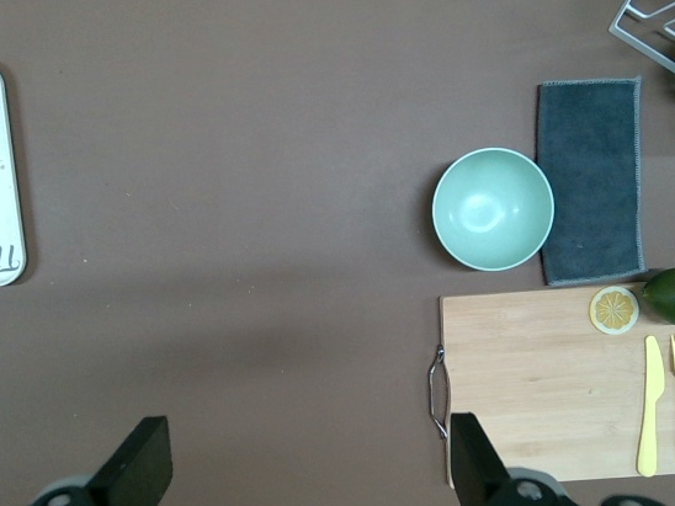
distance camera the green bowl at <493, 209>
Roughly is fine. It's 55 centimetres away.
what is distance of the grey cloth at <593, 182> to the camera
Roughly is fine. It's 56 centimetres away.
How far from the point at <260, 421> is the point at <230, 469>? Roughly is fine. Close to 7 centimetres.
